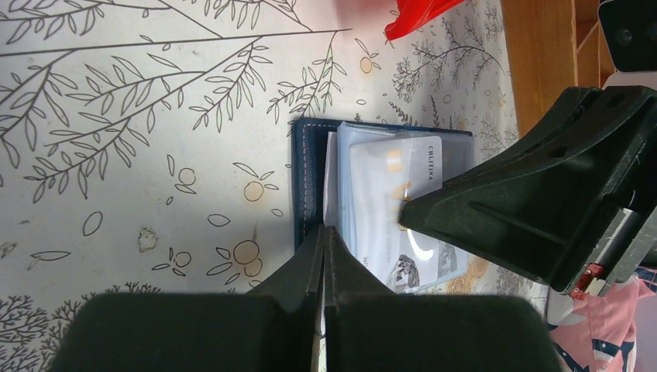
| the surface at (315, 138) camera depth (centimeters) | 14.7 |
| the surface at (122, 146) camera depth (centimeters) | 10.0 |
| the surface at (514, 253) camera depth (centimeters) | 17.8 |
| the surface at (591, 246) camera depth (centimeters) | 15.3 |
| the surface at (193, 260) camera depth (centimeters) | 11.7 |
| the surface at (104, 21) camera depth (centimeters) | 9.4 |
| viewer distance to the surface at (493, 253) (centimeters) | 17.7 |
| the surface at (514, 253) / the surface at (315, 138) distance (centimeters) | 12.4 |
